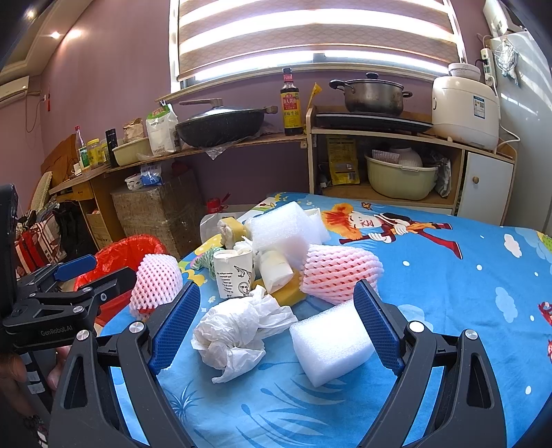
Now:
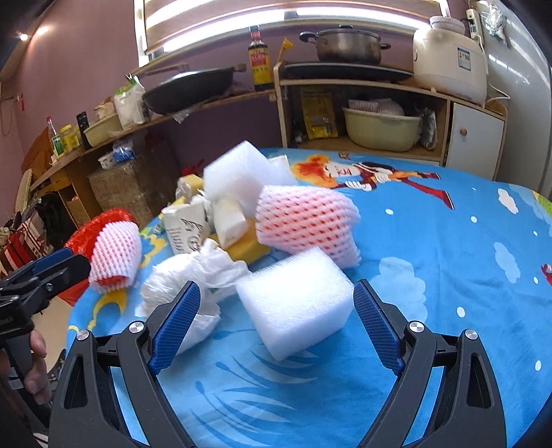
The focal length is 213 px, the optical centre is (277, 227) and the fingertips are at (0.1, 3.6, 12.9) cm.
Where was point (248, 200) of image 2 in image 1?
[295, 256]
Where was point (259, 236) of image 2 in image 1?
[303, 287]
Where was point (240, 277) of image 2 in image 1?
[286, 320]
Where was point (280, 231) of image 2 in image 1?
[323, 284]
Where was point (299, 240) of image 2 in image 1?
[337, 292]
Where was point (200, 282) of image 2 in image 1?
[254, 322]
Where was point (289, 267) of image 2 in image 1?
[332, 315]
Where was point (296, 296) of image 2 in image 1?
[339, 337]
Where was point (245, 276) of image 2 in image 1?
[290, 319]
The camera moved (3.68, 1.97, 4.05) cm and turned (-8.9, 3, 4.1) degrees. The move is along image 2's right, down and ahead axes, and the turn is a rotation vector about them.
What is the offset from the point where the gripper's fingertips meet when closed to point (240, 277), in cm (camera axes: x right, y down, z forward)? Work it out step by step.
Same point in image 1: (286, 320)
Lens distortion: small
With the camera's turn undone = (286, 320) rotated by (8.9, -3, -4.1) degrees = (280, 282)
Shift in x = 280 - 240 = 40 px
Pixels from centre = 280 - 277 = 3 px
Depth = (focal length · move right - pixels from centre · move ahead) / shift = (213 · 3.68 - 3 · 4.05) / 40 = (783.84 - 12.15) / 40 = 771.69 / 40 = 19.3 cm
Right of the camera ≈ -3.5 cm
Down from the camera ≈ 4.7 cm
From the fingertips = (right, down, depth) - fingertips = (-3.5, 4.7, 19.3) - (0.1, 3.6, 12.9) = (-3.6, 1.1, 6.4) cm
Is that point where the fingertips would close? no
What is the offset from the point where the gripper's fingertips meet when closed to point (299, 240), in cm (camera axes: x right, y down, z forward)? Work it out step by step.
Same point in image 1: (337, 292)
Lens distortion: too large to triangulate
Depth by eye ≈ 18.4 cm
Right of the camera = (x - centre x) · depth / focal length = (299 - 277) · 18.4 / 213 = 1.9 cm
Down from the camera = (y - centre y) · depth / focal length = (240 - 227) · 18.4 / 213 = 1.1 cm
From the fingertips = (right, down, depth) - fingertips = (1.9, 1.1, 18.4) - (0.1, 3.6, 12.9) = (1.8, -2.5, 5.5) cm
Is that point where the fingertips would close? no
